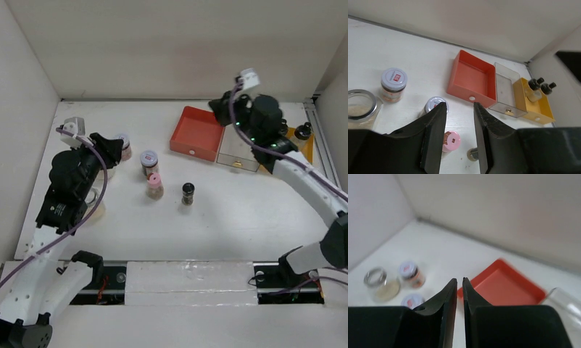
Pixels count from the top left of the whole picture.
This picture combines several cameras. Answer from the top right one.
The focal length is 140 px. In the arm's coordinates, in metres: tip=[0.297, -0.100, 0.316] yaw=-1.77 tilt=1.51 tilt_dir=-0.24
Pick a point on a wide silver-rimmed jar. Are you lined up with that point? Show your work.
Wide silver-rimmed jar: pixel (362, 107)
Going straight down, the gripper lands at: (408, 154)
Error right in the picture ≈ -0.138 m
Error up in the picture ≈ 0.101 m
Picture right, in the arm's axes = (cos(yaw), sin(yaw)) = (cos(-1.77), sin(-1.77)) = (-0.198, -0.980)
Picture up, in the arm's axes = (-sin(yaw), cos(yaw)) = (0.980, -0.198)
Move = error right · picture right + error up · picture up = -0.138 · (-0.198, -0.980) + 0.101 · (0.980, -0.198) = (0.126, 0.115) m
New position = tip + move = (0.297, -0.100) + (0.126, 0.115) = (0.423, 0.015) m
Distance to move = √(0.126² + 0.115²) = 0.171 m
Lined up (within 0.02 m)? 0.171 ≥ 0.02, so no
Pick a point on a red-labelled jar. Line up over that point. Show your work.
Red-labelled jar: pixel (393, 83)
Going straight down, the gripper lands at: (408, 154)
Error right in the picture ≈ -0.080 m
Error up in the picture ≈ 0.141 m
Picture right, in the arm's axes = (cos(yaw), sin(yaw)) = (cos(-1.77), sin(-1.77)) = (-0.198, -0.980)
Picture up, in the arm's axes = (-sin(yaw), cos(yaw)) = (0.980, -0.198)
Move = error right · picture right + error up · picture up = -0.080 · (-0.198, -0.980) + 0.141 · (0.980, -0.198) = (0.154, 0.050) m
New position = tip + move = (0.297, -0.100) + (0.154, 0.050) = (0.451, -0.050) m
Distance to move = √(0.154² + 0.050²) = 0.162 m
Lined up already (within 0.02 m)? 0.162 ≥ 0.02, so no
